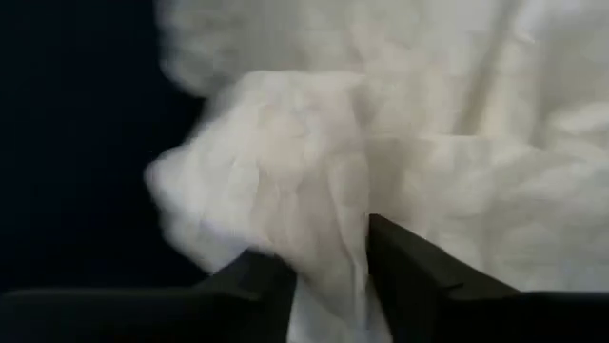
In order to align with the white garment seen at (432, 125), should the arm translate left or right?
Right
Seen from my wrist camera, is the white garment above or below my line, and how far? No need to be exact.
Up: 1 inch
